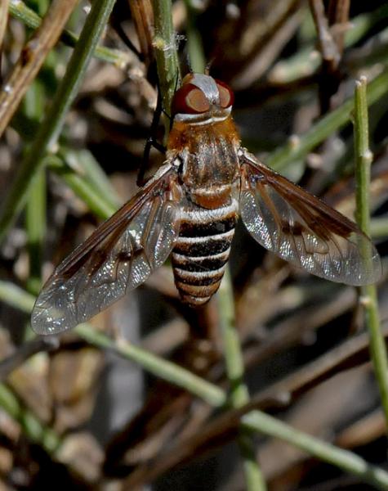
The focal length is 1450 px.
Q1. From this vantage point, how far off is the bee fly (centimetres)?
A1. 7.8 cm

Q2. Checking: how far is the bee fly at column 202, row 221 from the spot at column 100, row 303 (centimetres)?
A2. 0.8 cm

Q3. How far does the spot at column 105, row 364 lie from the point of view of this shot (centimetres)?
A3. 10.0 cm

Q4. What's the straight distance from the spot at column 105, row 364 over to the spot at column 153, row 254 (centimetres)?
A4. 2.4 cm

Q5. If I'm looking through this camera, how far away is the spot at column 100, row 303 (centimetres)?
A5. 7.3 cm

Q6. Distance of the spot at column 20, row 230 from the lens (centimetres)?
A6. 9.2 cm

Q7. Find the distance between the spot at column 153, row 254 and the camera. [centimetres]
A7. 7.7 cm

